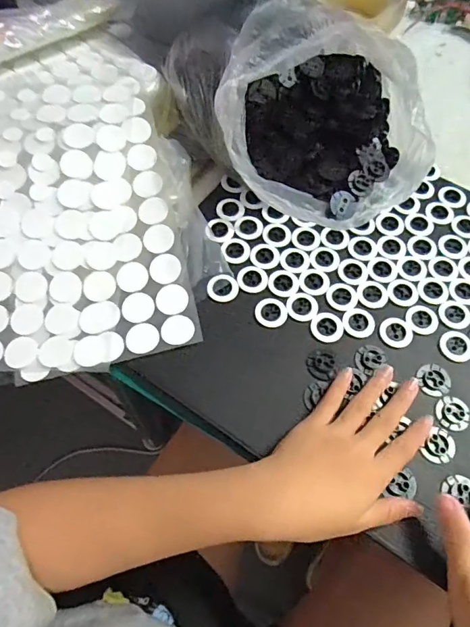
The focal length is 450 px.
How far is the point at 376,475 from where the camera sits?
31.4 cm

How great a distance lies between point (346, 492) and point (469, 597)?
9.4 centimetres

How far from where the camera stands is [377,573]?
49.8 centimetres

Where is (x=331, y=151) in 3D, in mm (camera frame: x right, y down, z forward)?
(99, -166, 457)

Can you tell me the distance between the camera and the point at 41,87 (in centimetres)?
45.8

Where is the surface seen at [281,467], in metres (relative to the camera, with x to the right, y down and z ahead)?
(0.032, 0.106, 0.309)

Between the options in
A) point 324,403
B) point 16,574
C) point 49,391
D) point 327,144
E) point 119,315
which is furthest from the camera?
point 49,391

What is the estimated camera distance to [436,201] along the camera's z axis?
1.522 ft

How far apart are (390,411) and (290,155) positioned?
26.2 centimetres

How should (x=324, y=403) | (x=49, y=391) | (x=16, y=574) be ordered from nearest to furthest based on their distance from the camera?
1. (x=16, y=574)
2. (x=324, y=403)
3. (x=49, y=391)

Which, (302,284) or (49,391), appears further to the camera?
(49,391)

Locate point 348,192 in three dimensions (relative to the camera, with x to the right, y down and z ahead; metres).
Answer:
(0.112, -0.119, 0.443)

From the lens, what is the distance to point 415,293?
0.41 metres

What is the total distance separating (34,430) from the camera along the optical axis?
1.17 meters

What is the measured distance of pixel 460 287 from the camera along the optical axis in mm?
418

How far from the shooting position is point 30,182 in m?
0.41

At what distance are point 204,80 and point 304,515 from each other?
39.4 cm

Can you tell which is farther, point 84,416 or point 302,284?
point 84,416

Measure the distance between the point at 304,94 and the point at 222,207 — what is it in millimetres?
143

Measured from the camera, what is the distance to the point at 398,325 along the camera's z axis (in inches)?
15.64

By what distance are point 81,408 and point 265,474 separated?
1.01m

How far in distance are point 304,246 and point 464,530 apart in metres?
0.26

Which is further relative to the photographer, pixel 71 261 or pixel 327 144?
pixel 327 144
